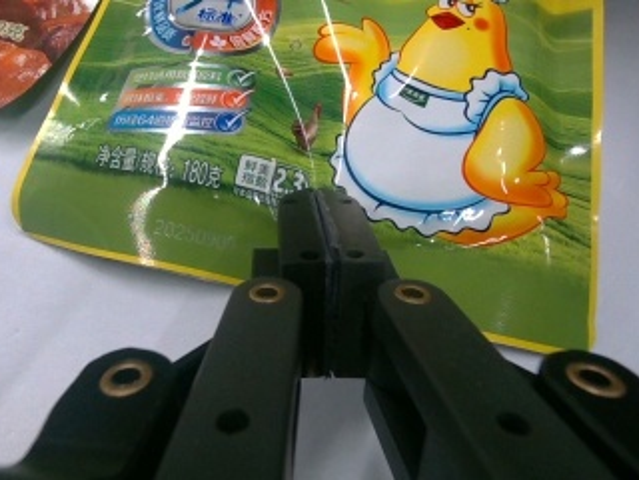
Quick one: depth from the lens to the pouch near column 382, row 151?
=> ~10.9cm
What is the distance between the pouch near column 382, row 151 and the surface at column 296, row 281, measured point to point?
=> ~4.9cm
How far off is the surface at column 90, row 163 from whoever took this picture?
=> ~10.6cm
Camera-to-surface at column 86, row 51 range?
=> ~12.2cm
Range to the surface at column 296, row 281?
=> ~7.5cm
